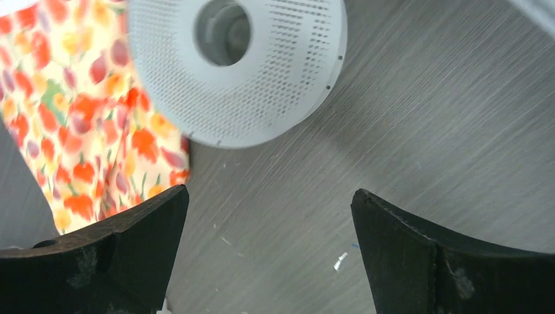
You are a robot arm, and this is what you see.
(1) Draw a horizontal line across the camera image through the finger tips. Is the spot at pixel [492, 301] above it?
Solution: no
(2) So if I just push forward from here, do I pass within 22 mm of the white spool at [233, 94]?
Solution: no
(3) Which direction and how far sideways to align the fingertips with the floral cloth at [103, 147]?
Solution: left by 224 mm
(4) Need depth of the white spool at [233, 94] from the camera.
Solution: 248 mm
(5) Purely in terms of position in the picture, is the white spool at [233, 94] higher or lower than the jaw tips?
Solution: higher
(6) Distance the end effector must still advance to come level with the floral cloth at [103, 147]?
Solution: 172 mm
